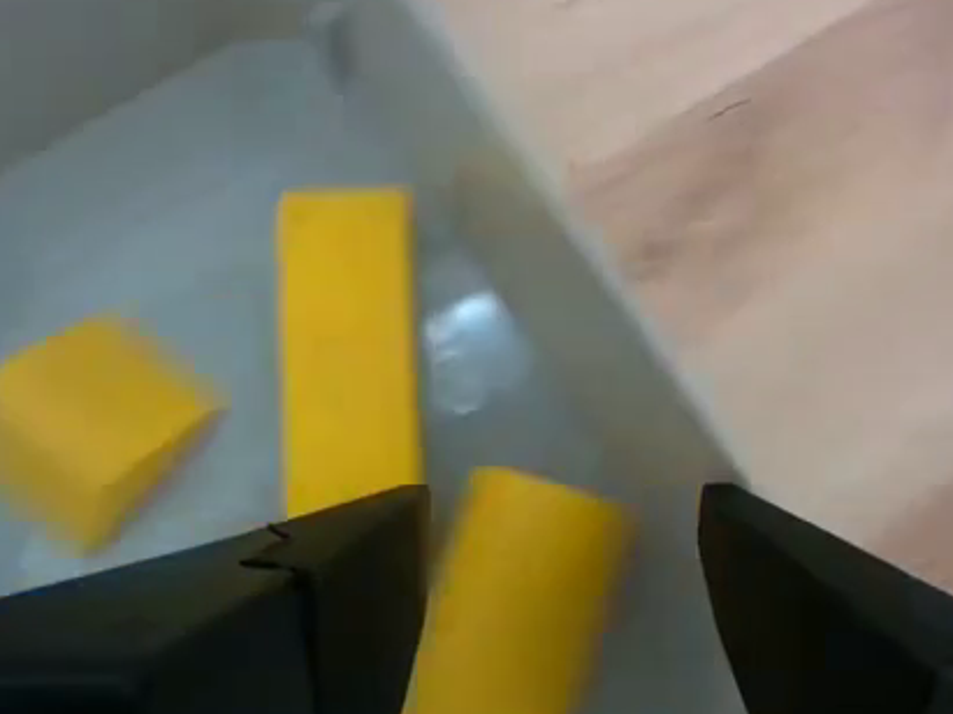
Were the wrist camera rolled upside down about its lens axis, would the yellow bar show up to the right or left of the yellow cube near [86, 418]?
left
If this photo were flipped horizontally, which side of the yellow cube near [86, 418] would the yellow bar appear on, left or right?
left
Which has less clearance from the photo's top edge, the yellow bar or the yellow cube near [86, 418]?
the yellow cube
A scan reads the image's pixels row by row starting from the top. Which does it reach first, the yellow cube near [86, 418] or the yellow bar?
the yellow cube
